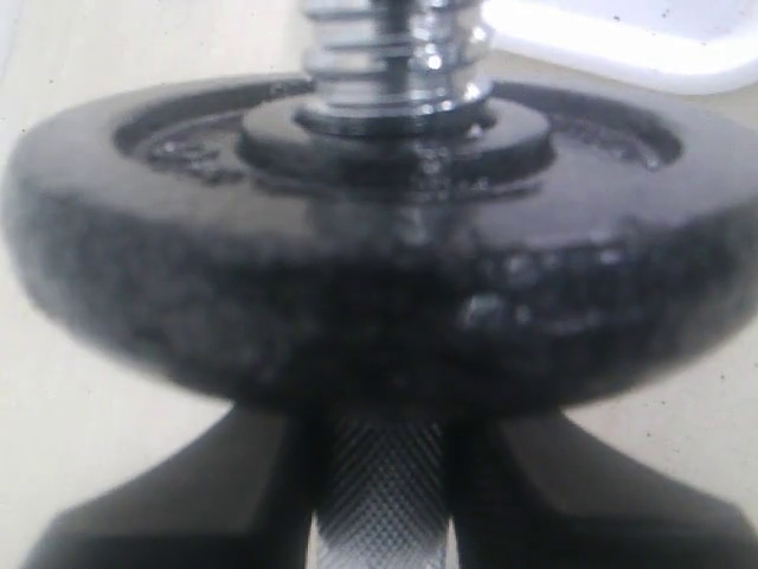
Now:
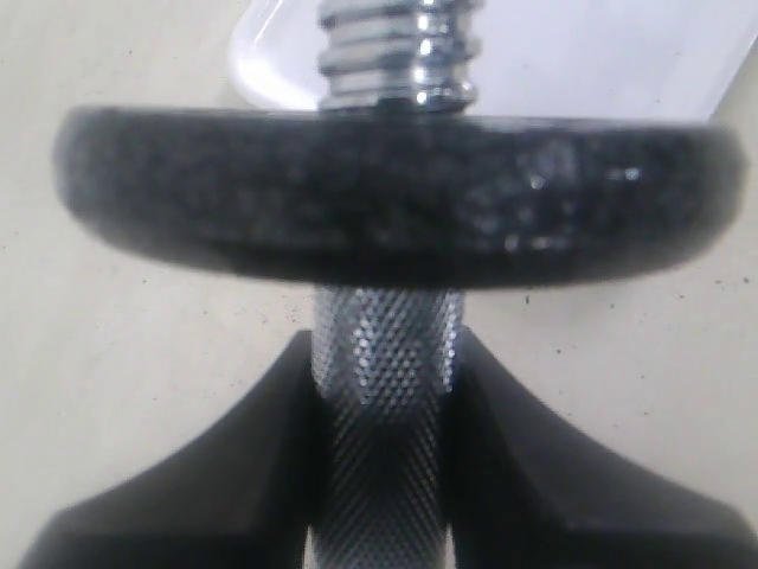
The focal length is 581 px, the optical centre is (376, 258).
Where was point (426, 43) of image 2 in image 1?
moved
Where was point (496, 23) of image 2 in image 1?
out of view
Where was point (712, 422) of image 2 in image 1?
out of view
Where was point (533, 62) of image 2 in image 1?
out of view
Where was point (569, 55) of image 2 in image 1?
out of view
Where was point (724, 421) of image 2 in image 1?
out of view
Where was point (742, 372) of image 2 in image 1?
out of view
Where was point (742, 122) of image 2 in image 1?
out of view
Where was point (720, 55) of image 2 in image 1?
out of view
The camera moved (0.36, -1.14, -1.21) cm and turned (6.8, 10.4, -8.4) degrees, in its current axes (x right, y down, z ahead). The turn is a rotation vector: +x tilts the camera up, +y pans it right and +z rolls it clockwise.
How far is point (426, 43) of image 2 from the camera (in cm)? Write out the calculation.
Same point in image 1: it moved, so can't triangulate
Estimated depth ≈ 8.9 cm
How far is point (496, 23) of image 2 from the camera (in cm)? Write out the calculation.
Same point in image 1: out of view, so can't triangulate
Estimated depth ≈ 25.7 cm
